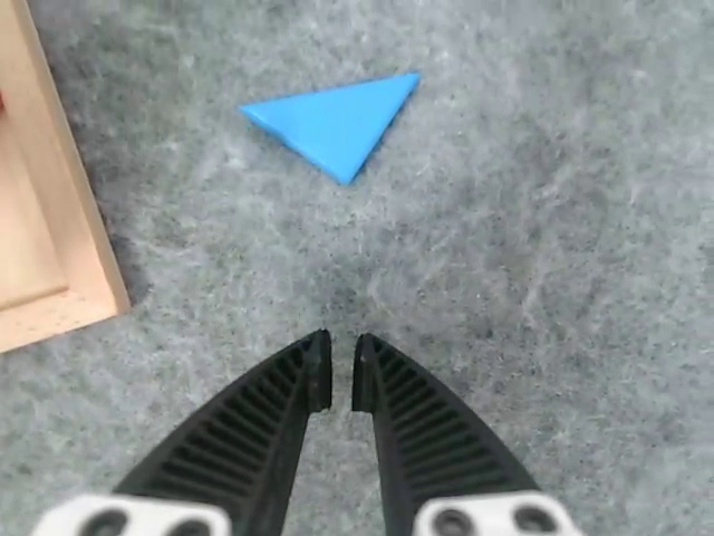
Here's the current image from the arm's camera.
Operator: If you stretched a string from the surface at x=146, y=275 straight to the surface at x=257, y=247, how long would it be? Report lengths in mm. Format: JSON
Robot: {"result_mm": 30}
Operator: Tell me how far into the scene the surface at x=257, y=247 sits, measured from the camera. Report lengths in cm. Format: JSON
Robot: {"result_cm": 13.9}
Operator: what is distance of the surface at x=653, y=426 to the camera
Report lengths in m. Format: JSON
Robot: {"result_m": 0.154}
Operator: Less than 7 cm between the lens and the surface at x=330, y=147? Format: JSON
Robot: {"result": false}
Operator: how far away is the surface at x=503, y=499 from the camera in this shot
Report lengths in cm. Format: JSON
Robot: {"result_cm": 7.8}
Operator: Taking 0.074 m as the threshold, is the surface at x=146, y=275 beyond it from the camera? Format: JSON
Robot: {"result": true}
